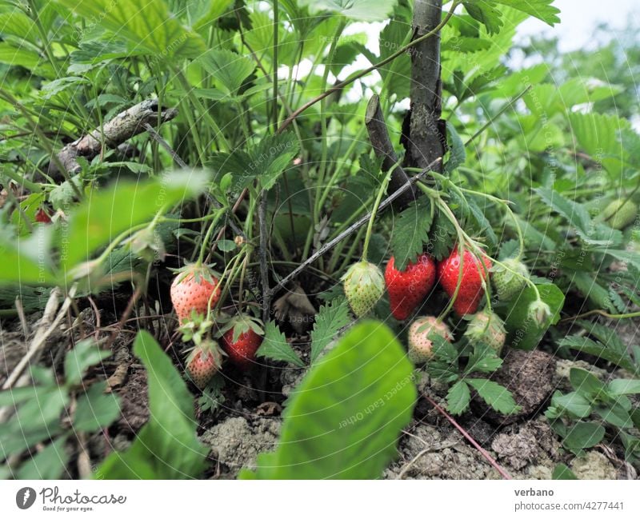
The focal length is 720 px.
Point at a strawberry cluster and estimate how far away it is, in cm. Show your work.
Location: (453, 282)
Edge pixels: (346, 292), (546, 316)
Apparent size = √((546 - 346)² + (316 - 292)²) = 201 px
Actual size ≈ 10.3 cm
Distance = focal length × actual size / apparent size = 720 × 10.3 / 201 = 36.9 cm
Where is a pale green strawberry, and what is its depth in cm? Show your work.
Location: (363, 286)
Edge pixels: (361, 316), (365, 261)
Apparent size = √((365 - 361)² + (316 - 261)²) = 55 px
Actual size ≈ 2.7 cm
Distance = focal length × actual size / apparent size = 720 × 2.7 / 55 = 35.3 cm
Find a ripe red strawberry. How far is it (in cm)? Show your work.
Location: (409, 285)
Edge pixels: (393, 315), (426, 254)
Apparent size = √((426 - 393)² + (315 - 254)²) = 69 px
Actual size ≈ 3.6 cm
Distance = focal length × actual size / apparent size = 720 × 3.6 / 69 = 37.6 cm
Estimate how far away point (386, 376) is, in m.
0.26
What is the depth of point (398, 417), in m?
0.27
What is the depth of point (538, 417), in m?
0.36
